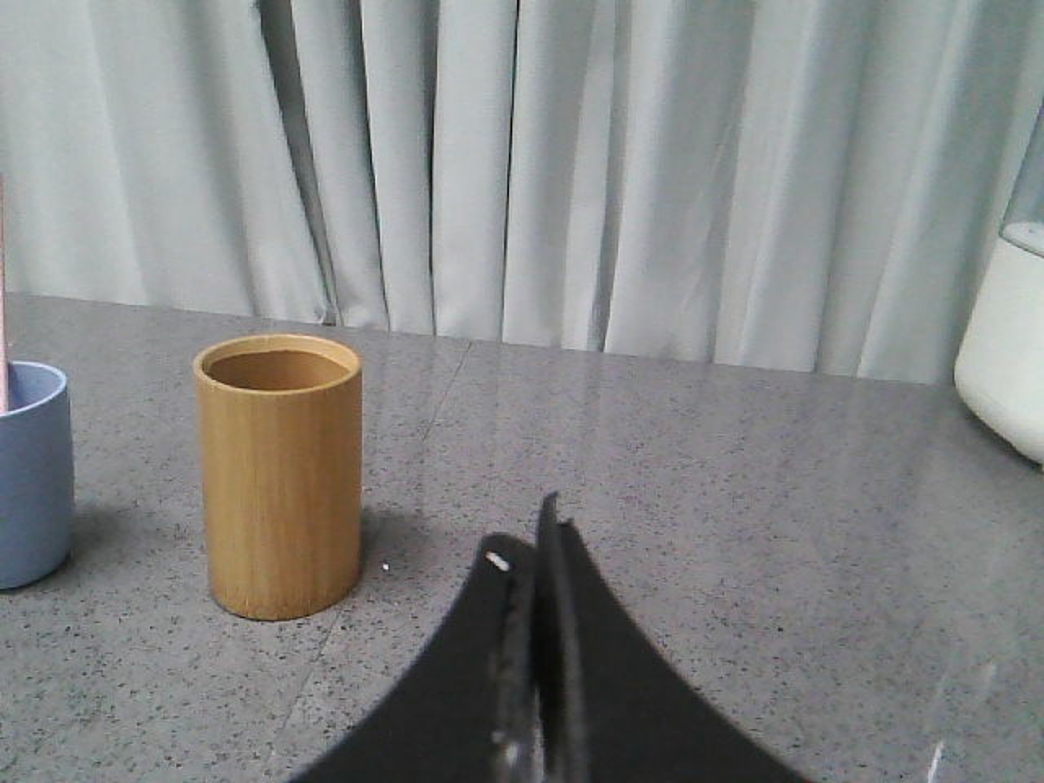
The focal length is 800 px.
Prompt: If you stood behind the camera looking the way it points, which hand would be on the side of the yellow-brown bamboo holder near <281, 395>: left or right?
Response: Left

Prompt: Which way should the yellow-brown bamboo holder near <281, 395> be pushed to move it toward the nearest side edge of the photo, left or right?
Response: Left

